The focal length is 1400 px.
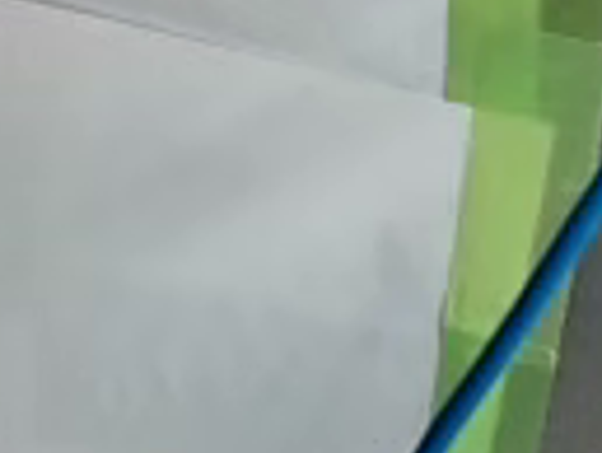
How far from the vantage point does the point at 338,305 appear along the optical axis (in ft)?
1.606

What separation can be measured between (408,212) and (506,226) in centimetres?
3.3

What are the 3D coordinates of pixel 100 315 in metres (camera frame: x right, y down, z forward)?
(-0.076, 0.034, 0.537)

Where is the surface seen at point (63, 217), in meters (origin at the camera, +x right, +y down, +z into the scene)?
(-0.086, -0.003, 0.520)

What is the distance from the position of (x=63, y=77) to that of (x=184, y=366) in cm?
11.6

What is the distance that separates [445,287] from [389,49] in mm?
83

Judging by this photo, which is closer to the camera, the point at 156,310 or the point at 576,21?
the point at 576,21

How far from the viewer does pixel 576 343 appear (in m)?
0.459

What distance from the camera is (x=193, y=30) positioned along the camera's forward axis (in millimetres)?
463

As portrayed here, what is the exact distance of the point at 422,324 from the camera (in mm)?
480

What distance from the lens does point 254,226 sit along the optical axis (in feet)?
1.605

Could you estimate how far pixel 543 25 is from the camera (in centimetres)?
41.8

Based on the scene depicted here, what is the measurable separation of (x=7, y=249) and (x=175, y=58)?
11.8 cm

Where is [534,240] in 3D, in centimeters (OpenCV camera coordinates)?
(7.5, 0.4, 45.0)

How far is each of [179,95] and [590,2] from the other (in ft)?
0.465

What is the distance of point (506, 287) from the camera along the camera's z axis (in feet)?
1.512

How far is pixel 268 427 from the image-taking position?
1.730 ft

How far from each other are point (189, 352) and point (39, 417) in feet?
0.289

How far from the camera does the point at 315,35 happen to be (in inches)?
17.61
